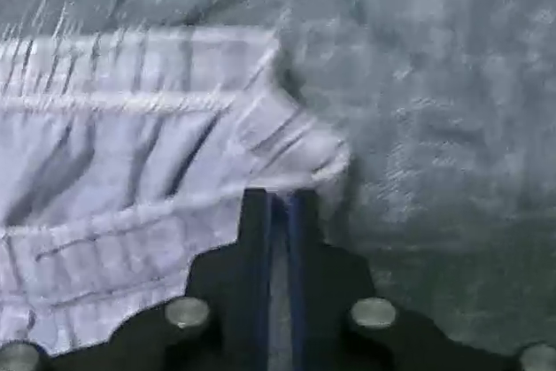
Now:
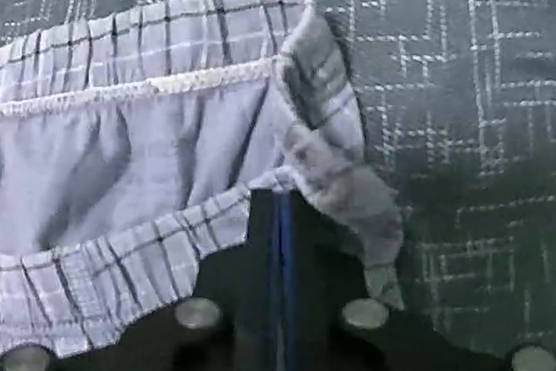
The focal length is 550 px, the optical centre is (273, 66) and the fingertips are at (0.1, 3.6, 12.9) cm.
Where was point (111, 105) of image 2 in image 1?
[85, 113]
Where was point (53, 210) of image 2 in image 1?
[21, 195]
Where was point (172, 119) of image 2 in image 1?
[132, 133]
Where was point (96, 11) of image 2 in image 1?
[82, 30]
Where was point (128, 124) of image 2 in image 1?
[96, 131]
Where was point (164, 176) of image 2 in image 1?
[117, 180]
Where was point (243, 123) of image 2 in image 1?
[190, 145]
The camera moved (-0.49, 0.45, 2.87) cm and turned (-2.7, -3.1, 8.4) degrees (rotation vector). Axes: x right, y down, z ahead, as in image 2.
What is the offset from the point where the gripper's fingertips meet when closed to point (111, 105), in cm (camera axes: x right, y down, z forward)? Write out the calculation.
Same point in image 1: (85, 113)
Lens distortion: too large to triangulate
Depth ≈ 15.4 cm
Right of the camera ≈ -4.7 cm
Down from the camera ≈ 1.1 cm
From the fingertips = (right, down, depth) − fingertips = (-4.7, 1.1, 15.4) − (0.1, 3.6, 12.9) = (-4.8, -2.5, 2.5) cm
Would closing now pinch that exact spot? no
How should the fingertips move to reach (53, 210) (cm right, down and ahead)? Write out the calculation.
Same point in image 1: (21, 195)
Lens distortion: too large to triangulate
Depth ≈ 14.7 cm
Right of the camera ≈ -6.4 cm
Down from the camera ≈ 4.2 cm
From the fingertips = (right, down, depth) − fingertips = (-6.4, 4.2, 14.7) − (0.1, 3.6, 12.9) = (-6.5, 0.6, 1.8) cm
Would closing now pinch that exact spot? no
